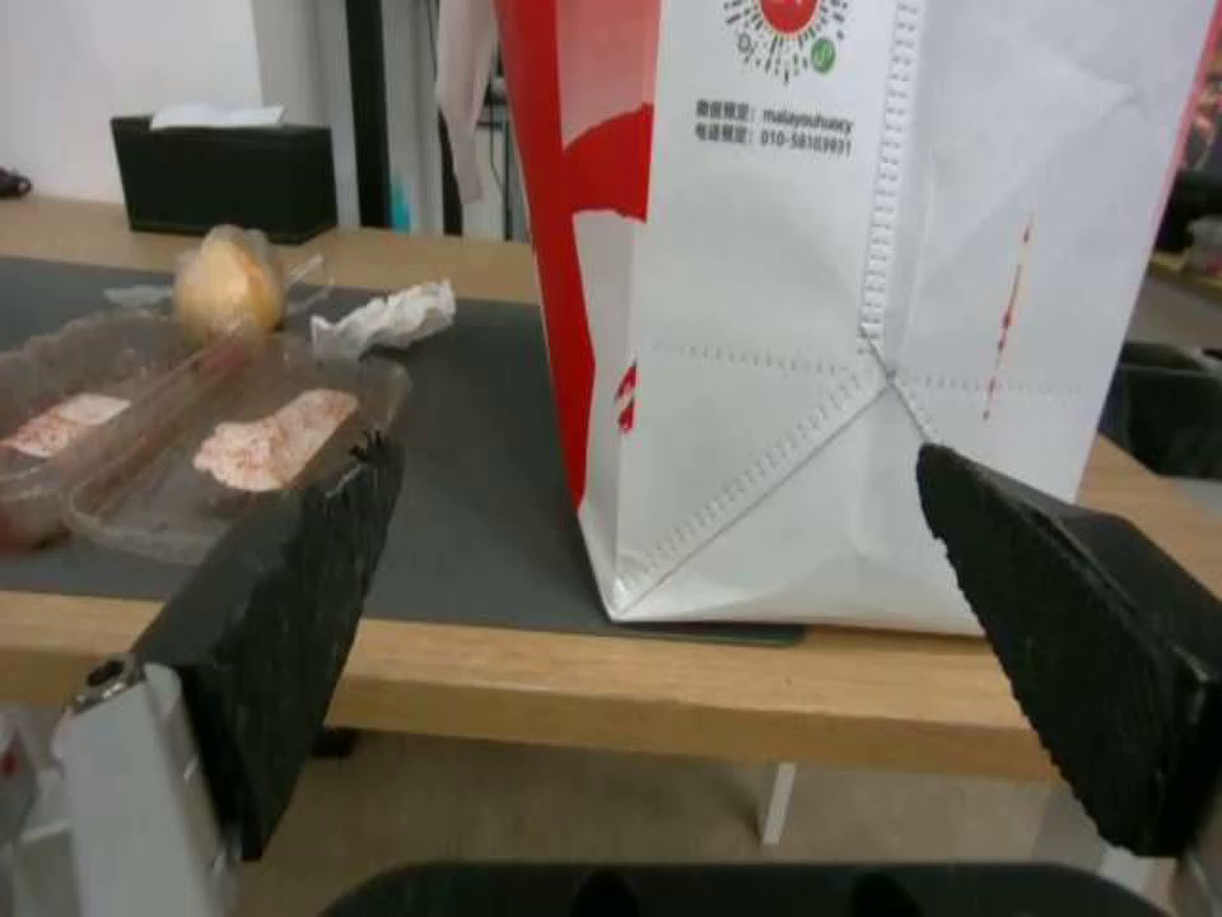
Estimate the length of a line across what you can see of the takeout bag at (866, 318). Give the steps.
Physical span ≈ 24.1 cm
Endpoints: (544, 318), (1128, 318)
Span in the image = 1128 - 544 = 584 px
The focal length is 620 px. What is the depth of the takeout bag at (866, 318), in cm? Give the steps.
Depth = focal length * physical span / span in the image = 620 * 24.1 / 584 = 25.6 cm
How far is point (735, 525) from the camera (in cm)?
26.1
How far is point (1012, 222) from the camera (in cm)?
22.8
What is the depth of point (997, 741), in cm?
24.4
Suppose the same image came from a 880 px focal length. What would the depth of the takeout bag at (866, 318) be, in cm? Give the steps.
Depth = focal length * physical span / span in the image = 880 * 24.1 / 584 = 36.3 cm
